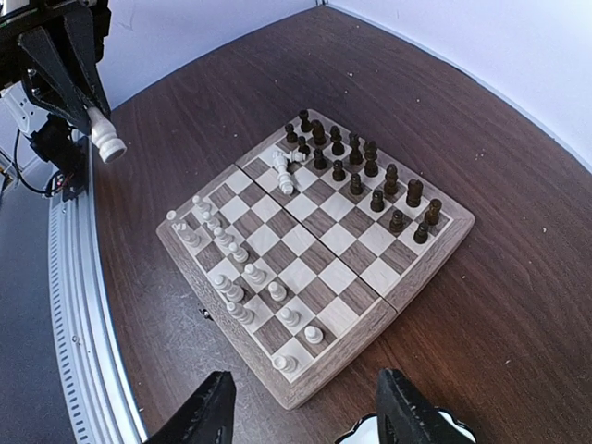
Prompt: Tell me which way, left or right, the TCP should go for the chequered wooden chessboard seen at (x=350, y=275).
Response: Right.

Prompt: Along the gripper's pointing direction, how far is the fingertip plane from the chequered wooden chessboard seen at (x=350, y=275)? (Unit: inches)
Response: 8.0 inches.

